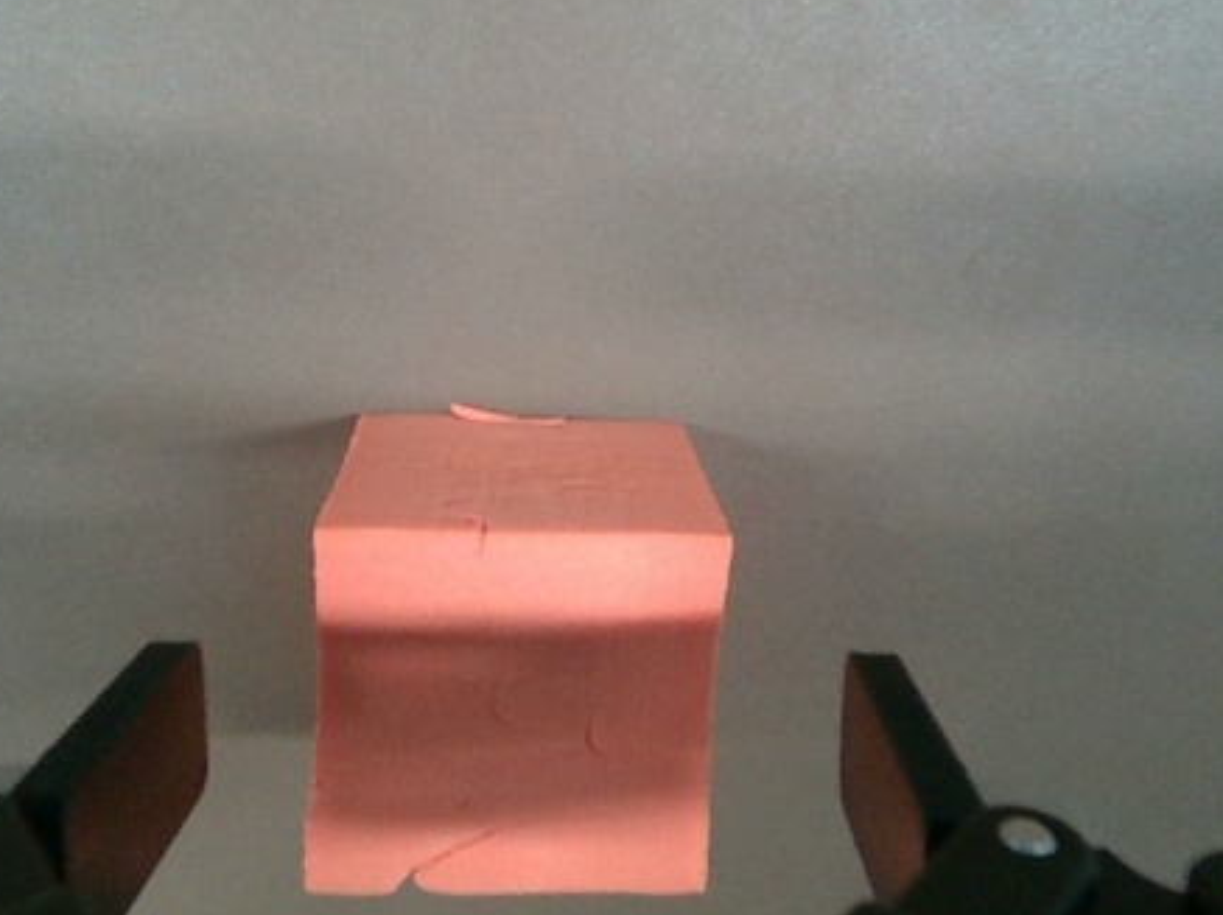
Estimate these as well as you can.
How wide is the pinkish-red block, so I know how far to open the claw? Answer: approx. 5.6 centimetres
i need the depth for the pinkish-red block Answer: approx. 15.2 centimetres
